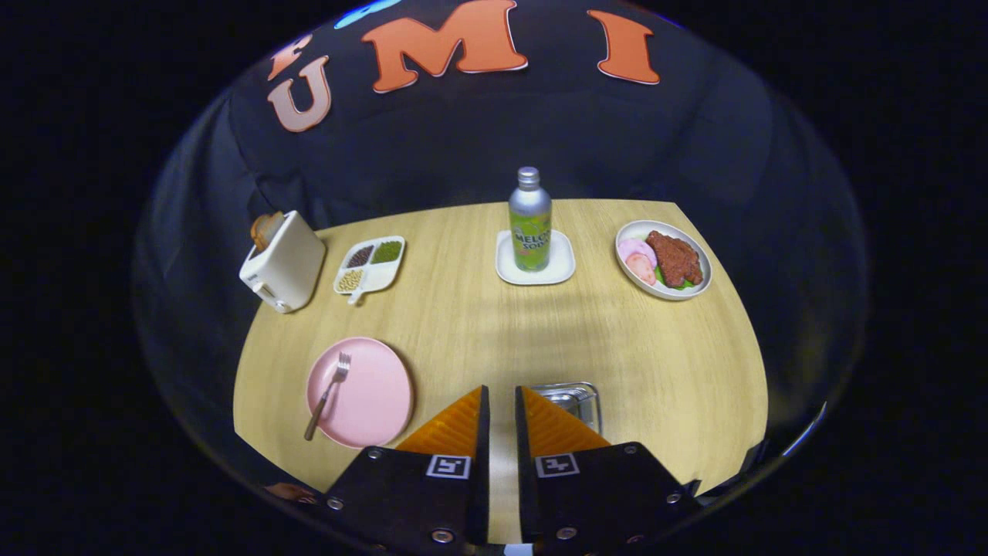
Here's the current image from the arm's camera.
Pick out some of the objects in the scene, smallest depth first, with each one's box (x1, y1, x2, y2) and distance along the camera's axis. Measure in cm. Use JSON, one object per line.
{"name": "metal tray", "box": [529, 381, 603, 435], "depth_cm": 28.2}
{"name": "pink plate", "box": [306, 337, 412, 449], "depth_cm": 30.0}
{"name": "green soda bottle", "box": [509, 166, 551, 272], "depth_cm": 32.0}
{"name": "brown meat patty", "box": [645, 230, 702, 287], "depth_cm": 36.9}
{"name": "white divided dish", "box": [495, 229, 576, 285], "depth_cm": 43.8}
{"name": "white bowl", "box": [614, 220, 712, 300], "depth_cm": 45.2}
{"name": "white divided dish", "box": [333, 236, 406, 305], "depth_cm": 46.2}

